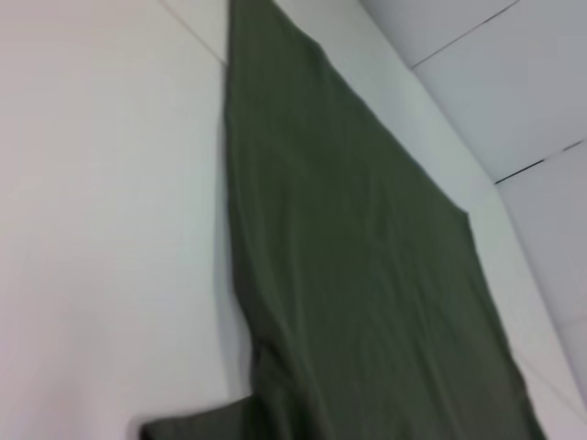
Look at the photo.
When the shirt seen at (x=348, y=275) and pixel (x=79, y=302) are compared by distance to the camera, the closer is pixel (x=79, y=302).
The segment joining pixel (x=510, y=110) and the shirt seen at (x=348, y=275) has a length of 88.7 centimetres.
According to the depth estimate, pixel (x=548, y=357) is 89.8 centimetres from the camera.
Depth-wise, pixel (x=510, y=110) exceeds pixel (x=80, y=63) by 87.7 centimetres.
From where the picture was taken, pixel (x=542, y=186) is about 124.2 centimetres away.
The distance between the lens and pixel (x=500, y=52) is 106.7 centimetres.
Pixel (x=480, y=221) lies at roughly 96.0 centimetres from the camera.
